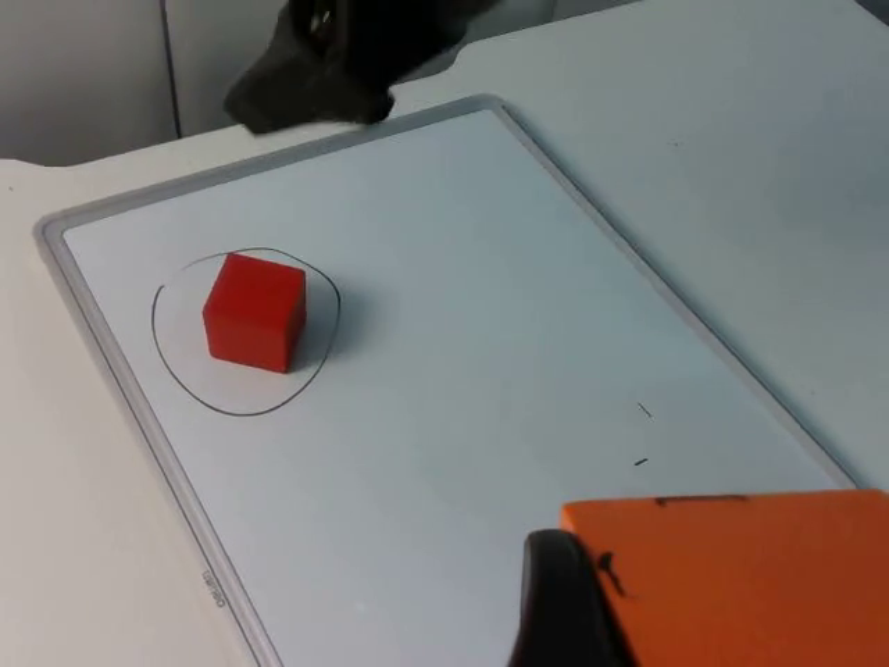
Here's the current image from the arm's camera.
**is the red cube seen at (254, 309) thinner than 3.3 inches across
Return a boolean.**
true

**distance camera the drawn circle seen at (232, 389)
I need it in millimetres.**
about 536 millimetres

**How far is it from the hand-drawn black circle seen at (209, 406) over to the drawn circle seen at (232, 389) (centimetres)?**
about 1.8 centimetres

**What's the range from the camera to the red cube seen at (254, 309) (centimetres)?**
about 50.9 centimetres

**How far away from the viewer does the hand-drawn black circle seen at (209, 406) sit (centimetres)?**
about 52.9 centimetres

